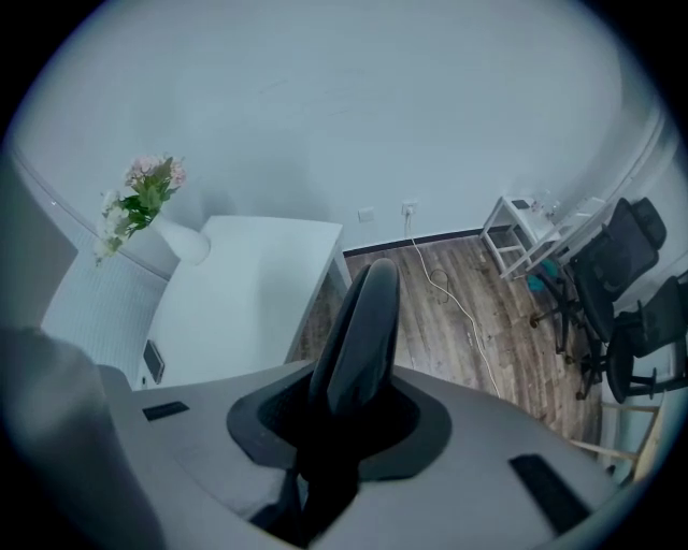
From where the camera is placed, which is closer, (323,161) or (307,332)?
(323,161)

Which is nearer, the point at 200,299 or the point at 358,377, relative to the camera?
the point at 358,377

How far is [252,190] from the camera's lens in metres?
0.648

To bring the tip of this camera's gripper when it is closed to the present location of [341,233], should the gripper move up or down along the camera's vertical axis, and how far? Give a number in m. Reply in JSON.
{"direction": "up", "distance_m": 0.164}

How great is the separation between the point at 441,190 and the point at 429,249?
0.485 meters

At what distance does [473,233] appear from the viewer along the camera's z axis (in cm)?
109.6

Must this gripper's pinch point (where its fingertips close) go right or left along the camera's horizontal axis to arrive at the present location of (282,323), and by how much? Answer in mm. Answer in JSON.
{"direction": "left", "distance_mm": 112}

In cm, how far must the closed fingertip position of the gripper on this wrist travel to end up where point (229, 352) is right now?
31.5

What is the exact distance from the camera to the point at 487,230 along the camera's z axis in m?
1.019

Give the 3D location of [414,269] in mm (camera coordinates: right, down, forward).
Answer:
(504, -80, 1107)

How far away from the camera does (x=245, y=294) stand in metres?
0.340

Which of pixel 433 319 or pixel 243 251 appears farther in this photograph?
pixel 433 319

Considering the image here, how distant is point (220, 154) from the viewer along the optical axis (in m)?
0.459

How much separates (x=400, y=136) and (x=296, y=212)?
2.007 feet

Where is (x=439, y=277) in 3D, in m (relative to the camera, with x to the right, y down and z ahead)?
(0.669, -0.018, 1.047)

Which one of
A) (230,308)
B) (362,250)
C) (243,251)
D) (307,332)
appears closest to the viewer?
(230,308)

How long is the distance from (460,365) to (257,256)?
1.177 meters

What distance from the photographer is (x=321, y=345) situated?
1.005 m

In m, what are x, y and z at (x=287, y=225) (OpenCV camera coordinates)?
(-0.153, -0.150, 0.413)

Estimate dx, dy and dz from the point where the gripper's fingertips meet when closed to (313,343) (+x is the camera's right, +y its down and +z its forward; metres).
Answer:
(-0.197, 0.364, 0.914)

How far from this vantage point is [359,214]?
2.890 feet

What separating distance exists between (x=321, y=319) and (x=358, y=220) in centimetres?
68.3

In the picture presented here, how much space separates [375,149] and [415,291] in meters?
0.859

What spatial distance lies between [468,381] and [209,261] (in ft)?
4.597

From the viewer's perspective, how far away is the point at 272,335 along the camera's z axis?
0.944 feet

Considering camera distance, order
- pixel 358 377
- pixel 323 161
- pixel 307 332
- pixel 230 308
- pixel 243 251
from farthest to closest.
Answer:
1. pixel 307 332
2. pixel 323 161
3. pixel 243 251
4. pixel 230 308
5. pixel 358 377

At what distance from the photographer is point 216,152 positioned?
0.446 metres
